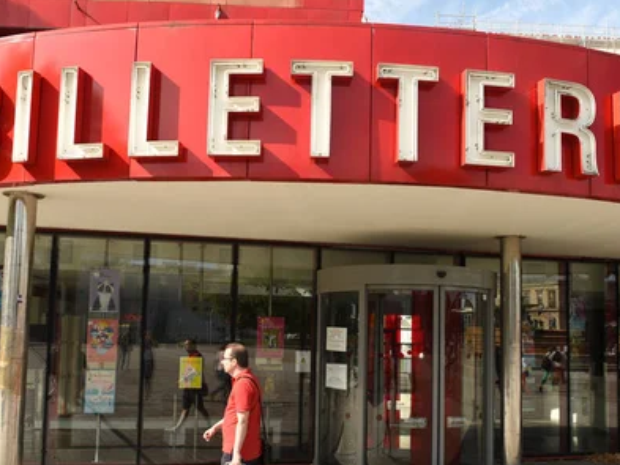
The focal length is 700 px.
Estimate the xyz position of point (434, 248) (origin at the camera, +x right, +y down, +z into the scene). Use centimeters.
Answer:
(180, 23, 999)

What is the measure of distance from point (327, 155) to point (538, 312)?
5.95 metres

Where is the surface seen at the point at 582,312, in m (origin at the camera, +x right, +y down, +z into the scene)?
(4.24, 1.25, 10.57)

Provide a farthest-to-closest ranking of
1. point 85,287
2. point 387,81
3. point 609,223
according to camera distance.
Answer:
1. point 85,287
2. point 609,223
3. point 387,81

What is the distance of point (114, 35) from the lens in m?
6.38

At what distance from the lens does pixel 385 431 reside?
824 cm

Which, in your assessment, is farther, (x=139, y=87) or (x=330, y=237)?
(x=330, y=237)

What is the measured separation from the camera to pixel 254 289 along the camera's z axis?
9.71 meters

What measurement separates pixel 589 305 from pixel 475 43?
5974 mm

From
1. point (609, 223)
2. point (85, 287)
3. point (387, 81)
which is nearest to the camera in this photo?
point (387, 81)

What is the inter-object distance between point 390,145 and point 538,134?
4.55ft

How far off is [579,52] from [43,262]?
6.96 m

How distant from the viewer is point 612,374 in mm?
10532

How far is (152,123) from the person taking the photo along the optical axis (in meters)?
6.10

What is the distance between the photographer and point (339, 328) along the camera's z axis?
873 centimetres

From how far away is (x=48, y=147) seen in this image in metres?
6.37

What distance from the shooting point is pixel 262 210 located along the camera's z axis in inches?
292

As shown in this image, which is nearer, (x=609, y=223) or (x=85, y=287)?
(x=609, y=223)

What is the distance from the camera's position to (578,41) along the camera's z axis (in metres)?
46.2

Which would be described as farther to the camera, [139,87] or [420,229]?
[420,229]

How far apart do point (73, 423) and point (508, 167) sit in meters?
6.43

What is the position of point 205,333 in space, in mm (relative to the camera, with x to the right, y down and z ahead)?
(-1405, 1371, 9518)

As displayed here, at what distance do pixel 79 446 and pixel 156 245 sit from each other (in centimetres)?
278
